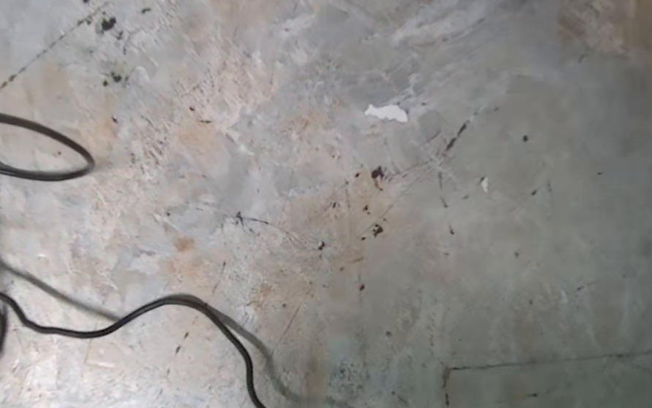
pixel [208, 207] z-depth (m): 0.138
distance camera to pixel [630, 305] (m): 0.136
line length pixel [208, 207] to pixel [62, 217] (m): 0.044
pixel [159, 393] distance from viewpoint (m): 0.132
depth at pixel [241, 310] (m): 0.135
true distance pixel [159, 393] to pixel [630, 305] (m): 0.128
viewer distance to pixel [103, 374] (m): 0.132
